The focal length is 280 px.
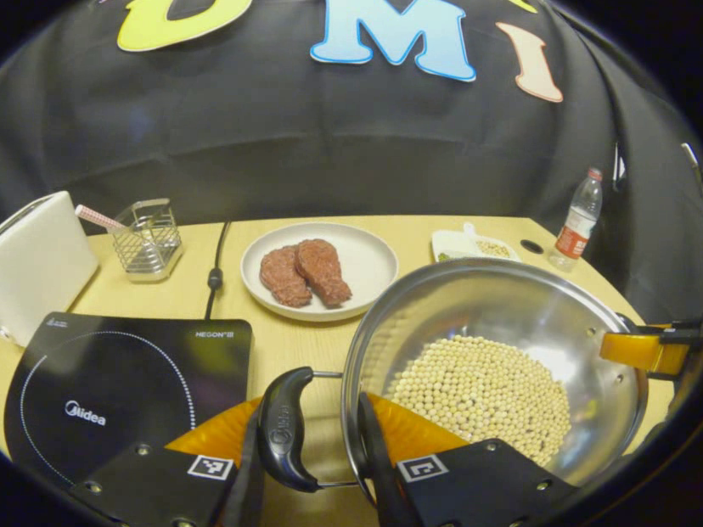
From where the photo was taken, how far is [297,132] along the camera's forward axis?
0.478 meters

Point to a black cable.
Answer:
(216,273)

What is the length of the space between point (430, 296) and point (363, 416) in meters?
0.140

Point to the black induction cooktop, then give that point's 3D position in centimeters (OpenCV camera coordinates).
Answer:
(115,394), at (-19.0, 12.6, 13.4)

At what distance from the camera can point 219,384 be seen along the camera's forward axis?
17.3cm

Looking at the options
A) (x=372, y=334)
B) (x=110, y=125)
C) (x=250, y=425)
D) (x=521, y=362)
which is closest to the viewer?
(x=250, y=425)

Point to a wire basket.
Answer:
[146,239]

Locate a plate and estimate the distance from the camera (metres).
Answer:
(366,263), 0.417 metres

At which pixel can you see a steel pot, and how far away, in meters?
(497,309), 0.252 meters

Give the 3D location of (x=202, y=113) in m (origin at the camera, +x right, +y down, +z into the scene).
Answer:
(-0.279, -0.337, 0.394)

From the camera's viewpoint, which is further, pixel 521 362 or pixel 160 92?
pixel 160 92

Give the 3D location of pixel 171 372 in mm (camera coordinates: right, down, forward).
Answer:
(-144, 104, 170)

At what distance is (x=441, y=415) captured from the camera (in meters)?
0.170

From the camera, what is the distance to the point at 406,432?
0.302 feet

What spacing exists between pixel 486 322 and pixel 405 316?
0.109 metres

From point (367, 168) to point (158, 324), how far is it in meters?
0.513

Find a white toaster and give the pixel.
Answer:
(30,263)

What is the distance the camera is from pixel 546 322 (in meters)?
0.238

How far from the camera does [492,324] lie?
253 mm

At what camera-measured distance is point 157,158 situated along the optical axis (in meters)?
0.414

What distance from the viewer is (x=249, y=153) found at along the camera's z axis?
0.476 meters

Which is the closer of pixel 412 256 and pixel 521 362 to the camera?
pixel 521 362

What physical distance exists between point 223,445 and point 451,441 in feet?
0.294
